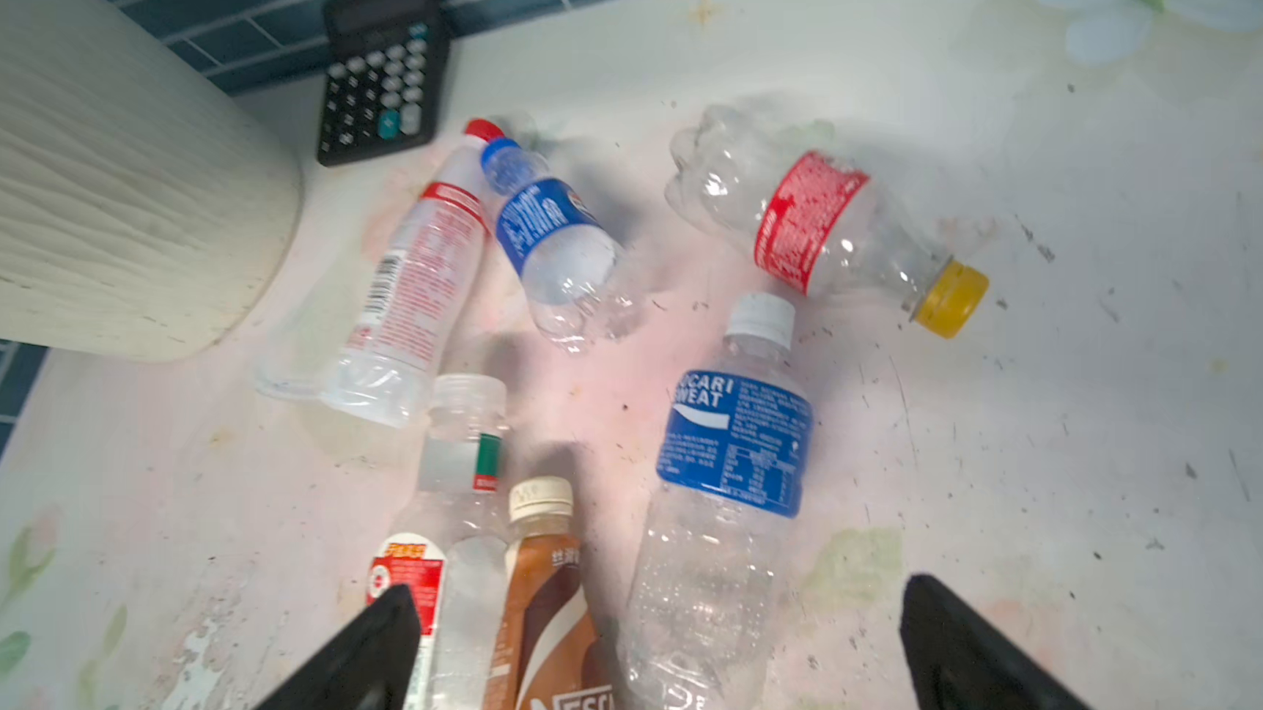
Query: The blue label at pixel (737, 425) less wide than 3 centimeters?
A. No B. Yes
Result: A.
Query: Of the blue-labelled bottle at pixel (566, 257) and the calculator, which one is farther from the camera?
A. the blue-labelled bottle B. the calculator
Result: B.
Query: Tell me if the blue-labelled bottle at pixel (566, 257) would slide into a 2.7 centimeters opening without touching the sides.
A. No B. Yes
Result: A.
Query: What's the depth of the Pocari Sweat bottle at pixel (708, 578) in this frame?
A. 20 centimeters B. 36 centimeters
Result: A.
